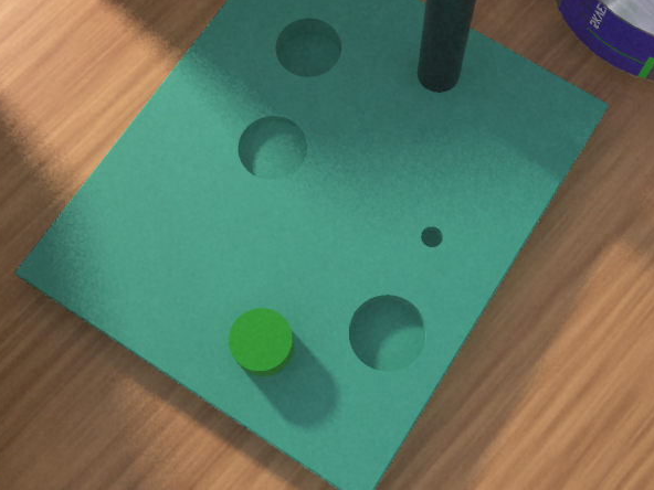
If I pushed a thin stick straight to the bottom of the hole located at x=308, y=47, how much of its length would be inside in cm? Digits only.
1
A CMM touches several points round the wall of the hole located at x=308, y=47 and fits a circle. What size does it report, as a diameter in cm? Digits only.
2
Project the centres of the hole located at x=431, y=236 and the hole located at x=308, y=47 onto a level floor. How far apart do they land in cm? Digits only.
8
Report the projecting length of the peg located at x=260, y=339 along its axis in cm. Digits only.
1
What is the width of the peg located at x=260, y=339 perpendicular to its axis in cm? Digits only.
2
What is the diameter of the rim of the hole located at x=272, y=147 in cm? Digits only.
2
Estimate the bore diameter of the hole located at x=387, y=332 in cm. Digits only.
2
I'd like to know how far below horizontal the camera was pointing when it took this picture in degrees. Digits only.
73
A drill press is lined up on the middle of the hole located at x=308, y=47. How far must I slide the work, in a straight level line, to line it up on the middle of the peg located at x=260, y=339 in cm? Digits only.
10
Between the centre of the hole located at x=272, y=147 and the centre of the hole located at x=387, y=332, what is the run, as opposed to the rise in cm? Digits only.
7
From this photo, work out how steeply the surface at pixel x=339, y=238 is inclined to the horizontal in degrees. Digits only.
0
